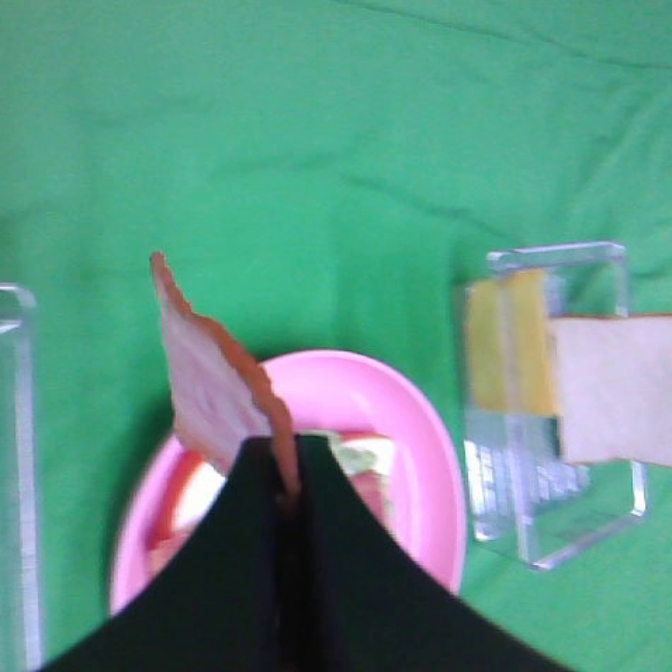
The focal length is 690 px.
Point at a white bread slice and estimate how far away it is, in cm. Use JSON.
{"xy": [643, 380], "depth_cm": 46.4}
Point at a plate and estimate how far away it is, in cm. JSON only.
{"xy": [343, 391], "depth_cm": 38.5}
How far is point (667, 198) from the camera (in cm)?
63.1
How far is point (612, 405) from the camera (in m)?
0.48
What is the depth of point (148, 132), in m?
0.34
